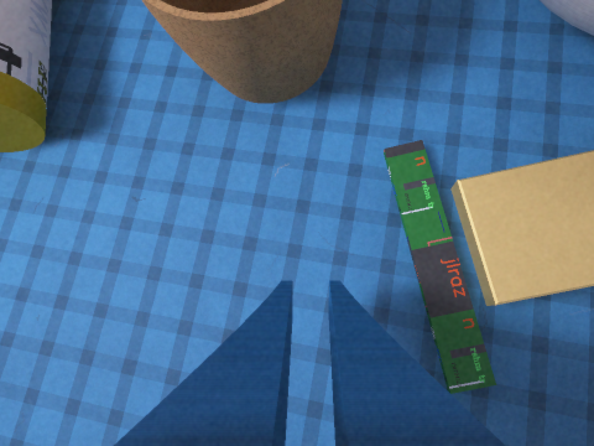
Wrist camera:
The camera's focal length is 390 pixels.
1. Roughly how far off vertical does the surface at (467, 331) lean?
About 90°
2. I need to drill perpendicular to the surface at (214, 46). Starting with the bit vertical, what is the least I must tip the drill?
About 86°
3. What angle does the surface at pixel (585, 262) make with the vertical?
About 90°
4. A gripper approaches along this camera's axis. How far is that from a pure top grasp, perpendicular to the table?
About 16°
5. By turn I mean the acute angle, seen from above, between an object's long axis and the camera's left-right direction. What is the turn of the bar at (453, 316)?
About 79°
